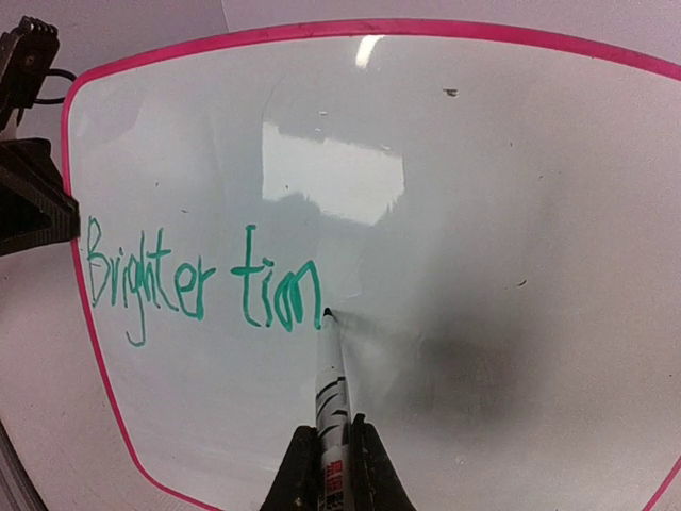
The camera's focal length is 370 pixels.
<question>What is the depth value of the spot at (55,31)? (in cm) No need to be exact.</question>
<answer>The depth is 15 cm.</answer>
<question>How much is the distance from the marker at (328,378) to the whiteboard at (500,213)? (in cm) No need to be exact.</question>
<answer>Somewhere around 8 cm.</answer>
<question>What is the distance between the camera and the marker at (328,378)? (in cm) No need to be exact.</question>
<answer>It's roughly 11 cm from the lens.</answer>
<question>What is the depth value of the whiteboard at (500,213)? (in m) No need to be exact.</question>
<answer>Close to 0.11 m.</answer>
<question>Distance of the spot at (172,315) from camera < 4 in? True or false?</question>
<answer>false</answer>
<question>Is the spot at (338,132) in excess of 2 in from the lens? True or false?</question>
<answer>true</answer>
